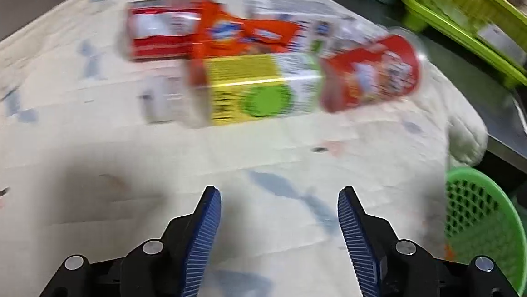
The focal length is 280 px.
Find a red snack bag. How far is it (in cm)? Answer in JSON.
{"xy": [372, 76], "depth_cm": 26.8}
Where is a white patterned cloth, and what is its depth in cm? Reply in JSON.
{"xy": [231, 156], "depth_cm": 24.1}
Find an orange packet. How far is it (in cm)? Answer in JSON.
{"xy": [244, 37], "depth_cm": 26.6}
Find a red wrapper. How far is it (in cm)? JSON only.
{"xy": [161, 28], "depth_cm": 25.8}
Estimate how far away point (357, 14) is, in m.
0.502
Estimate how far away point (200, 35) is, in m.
0.257
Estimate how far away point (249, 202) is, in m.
0.219
